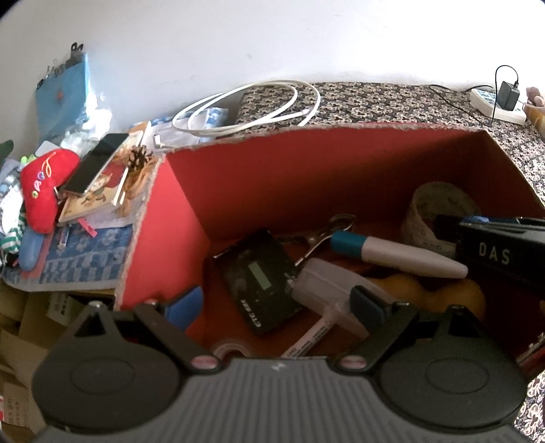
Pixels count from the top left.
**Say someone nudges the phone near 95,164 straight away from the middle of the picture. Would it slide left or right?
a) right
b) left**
b

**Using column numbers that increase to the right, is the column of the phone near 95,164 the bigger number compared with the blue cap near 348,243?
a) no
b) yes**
a

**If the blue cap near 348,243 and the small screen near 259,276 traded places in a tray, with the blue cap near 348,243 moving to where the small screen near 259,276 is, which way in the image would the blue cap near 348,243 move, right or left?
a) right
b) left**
b

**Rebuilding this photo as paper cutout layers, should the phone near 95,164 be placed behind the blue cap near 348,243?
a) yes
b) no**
a

